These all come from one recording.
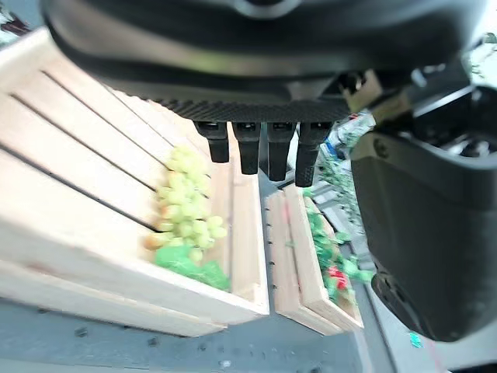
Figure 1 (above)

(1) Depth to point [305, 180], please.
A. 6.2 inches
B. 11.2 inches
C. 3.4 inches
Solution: A
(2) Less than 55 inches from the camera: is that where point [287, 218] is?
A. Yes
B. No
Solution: A
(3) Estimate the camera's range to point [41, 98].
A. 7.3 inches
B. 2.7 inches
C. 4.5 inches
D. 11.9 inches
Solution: D
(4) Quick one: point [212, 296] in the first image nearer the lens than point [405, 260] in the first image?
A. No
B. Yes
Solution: A
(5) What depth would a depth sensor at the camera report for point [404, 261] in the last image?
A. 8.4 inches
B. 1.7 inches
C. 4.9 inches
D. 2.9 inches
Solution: D
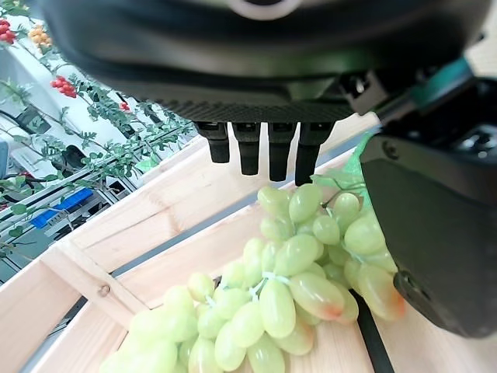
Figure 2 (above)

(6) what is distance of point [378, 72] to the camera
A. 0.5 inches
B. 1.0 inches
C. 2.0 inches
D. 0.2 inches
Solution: C
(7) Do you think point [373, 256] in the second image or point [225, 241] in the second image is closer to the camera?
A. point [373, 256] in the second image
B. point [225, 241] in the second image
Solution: A
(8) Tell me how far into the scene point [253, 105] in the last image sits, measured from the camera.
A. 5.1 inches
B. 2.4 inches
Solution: B
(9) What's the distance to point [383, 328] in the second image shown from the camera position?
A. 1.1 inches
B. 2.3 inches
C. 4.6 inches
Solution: C
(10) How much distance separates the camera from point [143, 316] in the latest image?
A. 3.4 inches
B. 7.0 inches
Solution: B
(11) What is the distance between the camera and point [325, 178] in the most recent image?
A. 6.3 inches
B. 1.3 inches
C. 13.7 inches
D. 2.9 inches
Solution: A
